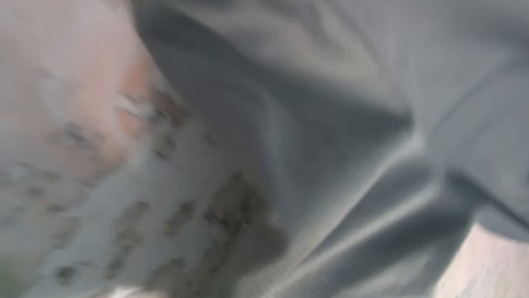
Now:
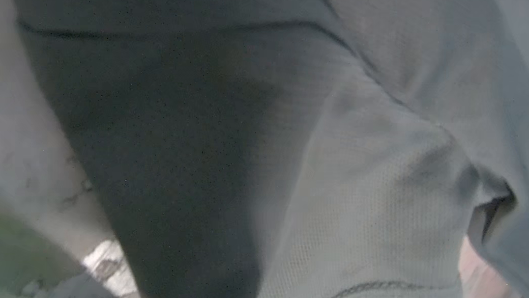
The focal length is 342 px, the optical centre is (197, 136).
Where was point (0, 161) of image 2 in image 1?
out of view
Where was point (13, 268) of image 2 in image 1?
out of view
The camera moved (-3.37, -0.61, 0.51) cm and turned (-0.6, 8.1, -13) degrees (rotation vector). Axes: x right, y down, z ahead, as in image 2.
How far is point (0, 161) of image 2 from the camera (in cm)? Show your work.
Match in image 1: out of view, so can't triangulate
Estimated depth ~ 6.3 cm
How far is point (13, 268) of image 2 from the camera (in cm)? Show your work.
Match in image 1: out of view, so can't triangulate
Estimated depth ~ 7.2 cm
